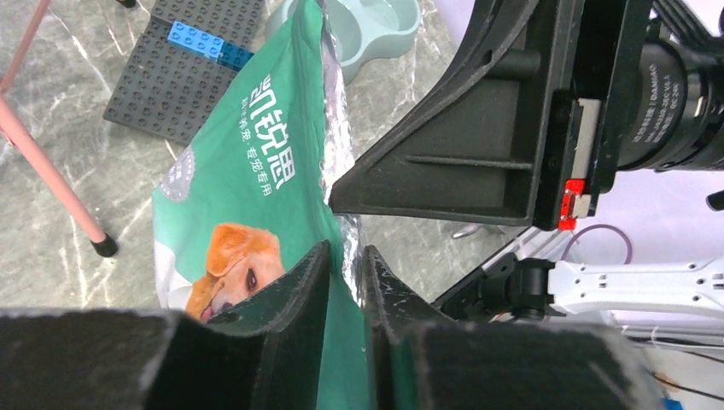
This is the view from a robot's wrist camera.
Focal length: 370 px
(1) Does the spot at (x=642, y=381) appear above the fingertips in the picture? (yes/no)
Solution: no
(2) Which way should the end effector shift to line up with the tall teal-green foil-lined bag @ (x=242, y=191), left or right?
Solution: left
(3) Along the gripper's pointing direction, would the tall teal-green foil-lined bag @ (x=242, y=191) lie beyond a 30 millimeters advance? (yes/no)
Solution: yes
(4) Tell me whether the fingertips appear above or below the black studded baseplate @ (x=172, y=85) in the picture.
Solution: below
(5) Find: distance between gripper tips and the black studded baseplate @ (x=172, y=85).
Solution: 17.0 inches
